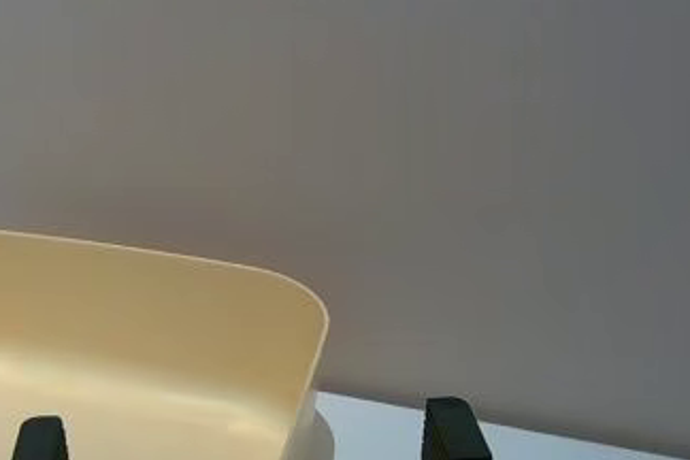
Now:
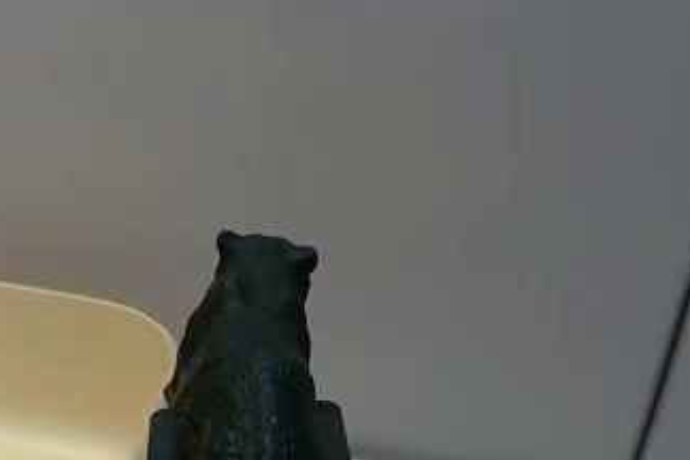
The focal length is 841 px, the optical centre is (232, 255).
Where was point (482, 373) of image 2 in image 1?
[608, 341]
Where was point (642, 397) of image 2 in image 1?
out of view
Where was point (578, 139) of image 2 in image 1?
out of view
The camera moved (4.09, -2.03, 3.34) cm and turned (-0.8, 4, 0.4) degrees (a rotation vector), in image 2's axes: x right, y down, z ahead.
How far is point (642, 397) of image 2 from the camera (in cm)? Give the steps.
In image 1: out of view, so can't triangulate
Estimated depth ≈ 39.4 cm
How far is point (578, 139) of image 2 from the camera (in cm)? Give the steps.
In image 1: out of view, so can't triangulate
Estimated depth ≈ 35.2 cm
